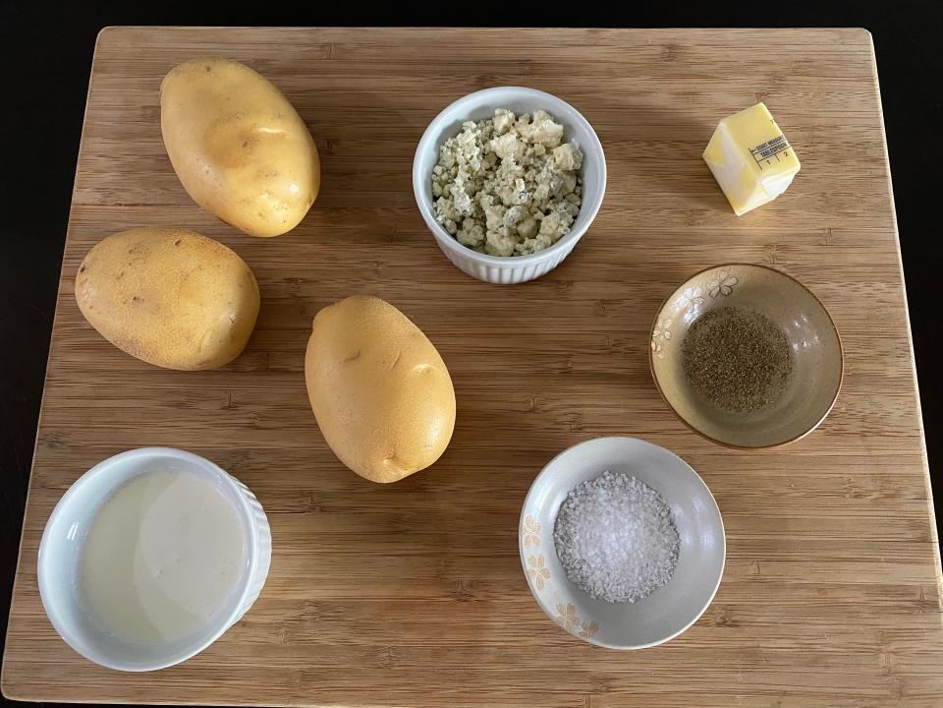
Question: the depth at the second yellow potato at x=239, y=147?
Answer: approximately 43.4 centimetres

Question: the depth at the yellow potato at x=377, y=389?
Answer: approximately 40.7 centimetres

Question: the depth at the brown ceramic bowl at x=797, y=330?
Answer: approximately 46.4 centimetres

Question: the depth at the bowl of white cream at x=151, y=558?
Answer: approximately 43.5 centimetres

